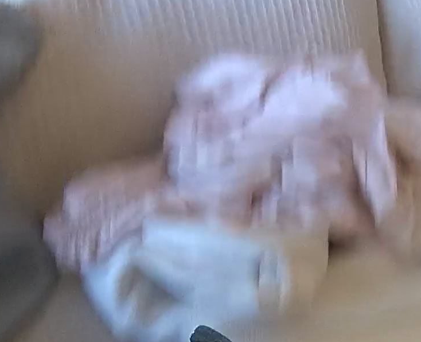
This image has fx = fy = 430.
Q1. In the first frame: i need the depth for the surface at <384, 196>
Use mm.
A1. 254 millimetres.

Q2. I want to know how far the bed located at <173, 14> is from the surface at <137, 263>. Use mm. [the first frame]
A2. 221 millimetres.

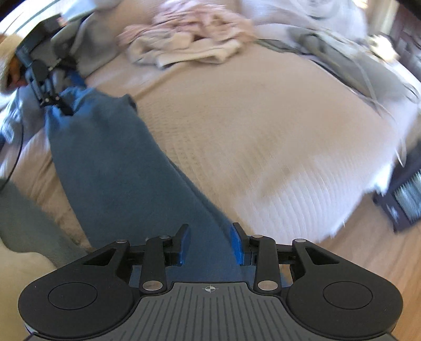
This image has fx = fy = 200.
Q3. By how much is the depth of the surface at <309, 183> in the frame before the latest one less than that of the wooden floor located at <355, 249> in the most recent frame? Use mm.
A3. 307 millimetres.

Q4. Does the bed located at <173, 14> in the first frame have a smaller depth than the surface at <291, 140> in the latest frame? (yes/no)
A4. No.

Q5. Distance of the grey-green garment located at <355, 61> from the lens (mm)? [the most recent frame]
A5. 344 millimetres.

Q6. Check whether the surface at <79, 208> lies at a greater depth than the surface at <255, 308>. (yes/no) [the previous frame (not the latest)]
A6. Yes.

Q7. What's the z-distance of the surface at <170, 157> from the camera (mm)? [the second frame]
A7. 226 millimetres.

